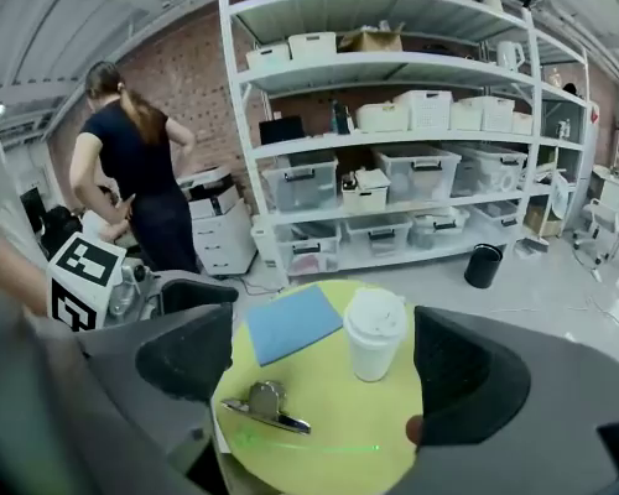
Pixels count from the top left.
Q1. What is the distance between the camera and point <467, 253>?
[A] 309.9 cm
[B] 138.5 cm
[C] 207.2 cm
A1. [B]

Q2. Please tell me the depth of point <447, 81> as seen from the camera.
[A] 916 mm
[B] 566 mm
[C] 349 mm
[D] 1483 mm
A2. [A]

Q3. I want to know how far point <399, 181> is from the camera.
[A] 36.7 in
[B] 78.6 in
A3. [A]

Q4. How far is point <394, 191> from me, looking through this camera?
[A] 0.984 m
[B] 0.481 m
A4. [A]

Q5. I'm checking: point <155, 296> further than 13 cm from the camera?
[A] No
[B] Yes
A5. [B]

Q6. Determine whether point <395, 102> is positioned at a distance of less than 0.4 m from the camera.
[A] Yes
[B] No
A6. [B]

